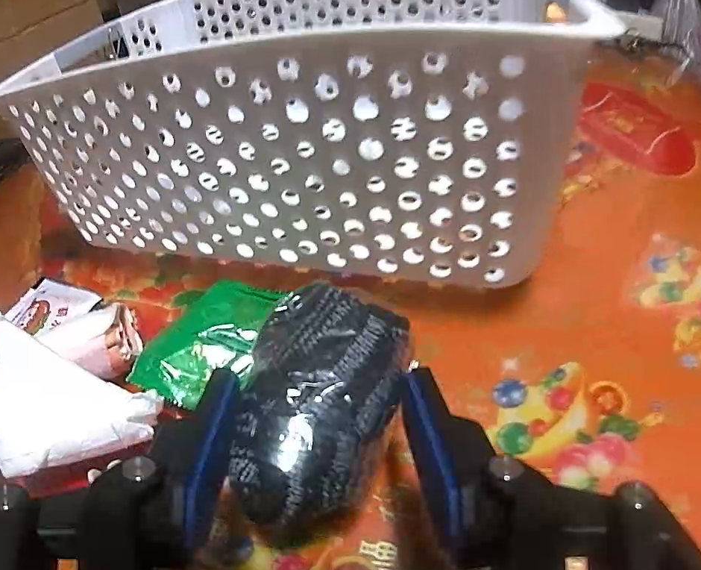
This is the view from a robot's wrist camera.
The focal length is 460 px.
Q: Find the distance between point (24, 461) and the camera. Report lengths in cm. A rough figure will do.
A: ~13 cm.
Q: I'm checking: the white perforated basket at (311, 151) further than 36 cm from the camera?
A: No.
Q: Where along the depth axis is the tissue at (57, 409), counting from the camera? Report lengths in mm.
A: ~140 mm.
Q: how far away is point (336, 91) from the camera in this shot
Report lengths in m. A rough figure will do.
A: ~0.13 m.
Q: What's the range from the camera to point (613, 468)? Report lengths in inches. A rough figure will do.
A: ~5 in.
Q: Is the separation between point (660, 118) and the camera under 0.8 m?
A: Yes.
